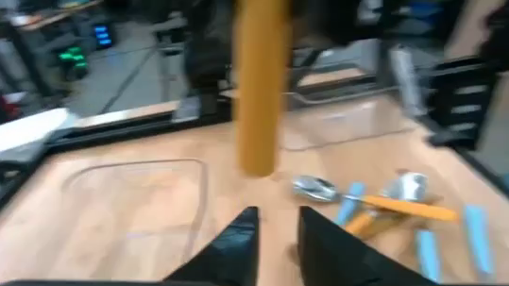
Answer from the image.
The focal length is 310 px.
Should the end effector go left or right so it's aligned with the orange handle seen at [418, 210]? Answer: right
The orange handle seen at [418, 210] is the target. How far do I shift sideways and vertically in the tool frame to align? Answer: right 0.183 meters, down 0.106 meters
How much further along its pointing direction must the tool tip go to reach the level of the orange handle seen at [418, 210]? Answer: 0.217 meters
